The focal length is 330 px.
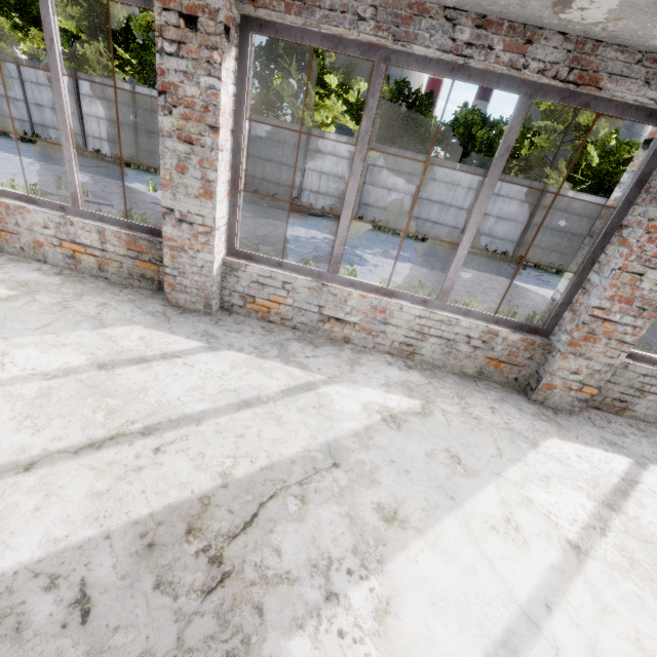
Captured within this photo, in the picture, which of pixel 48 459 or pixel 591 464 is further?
pixel 591 464

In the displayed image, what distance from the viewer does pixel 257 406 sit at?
9.47ft

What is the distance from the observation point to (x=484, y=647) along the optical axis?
173 cm

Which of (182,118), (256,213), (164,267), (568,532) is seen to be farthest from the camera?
(256,213)

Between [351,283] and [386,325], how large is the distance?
651 millimetres

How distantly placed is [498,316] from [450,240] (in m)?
14.9

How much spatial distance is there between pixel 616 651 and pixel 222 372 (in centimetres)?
327

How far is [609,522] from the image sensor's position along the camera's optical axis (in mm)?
2600

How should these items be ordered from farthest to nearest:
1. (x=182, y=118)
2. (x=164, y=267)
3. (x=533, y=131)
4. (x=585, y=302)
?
1. (x=533, y=131)
2. (x=164, y=267)
3. (x=585, y=302)
4. (x=182, y=118)

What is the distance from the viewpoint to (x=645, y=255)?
297 cm

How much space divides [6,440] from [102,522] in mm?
944

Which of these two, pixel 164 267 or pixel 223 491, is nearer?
pixel 223 491

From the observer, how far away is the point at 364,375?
3.62m

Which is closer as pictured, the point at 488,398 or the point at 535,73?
the point at 535,73

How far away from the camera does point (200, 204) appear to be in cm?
339

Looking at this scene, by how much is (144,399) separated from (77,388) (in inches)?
20.6

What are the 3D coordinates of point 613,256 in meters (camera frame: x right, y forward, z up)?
(2.73, 3.15, 0.69)

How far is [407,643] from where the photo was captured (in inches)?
66.2

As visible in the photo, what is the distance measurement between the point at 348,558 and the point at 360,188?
52.7ft

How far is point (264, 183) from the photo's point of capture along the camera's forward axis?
17438mm

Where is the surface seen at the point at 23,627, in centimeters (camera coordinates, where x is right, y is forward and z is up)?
(-135, 145, -132)

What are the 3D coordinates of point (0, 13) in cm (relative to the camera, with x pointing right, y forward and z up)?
(-1828, 1831, 1754)

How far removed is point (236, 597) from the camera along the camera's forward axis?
5.57 feet
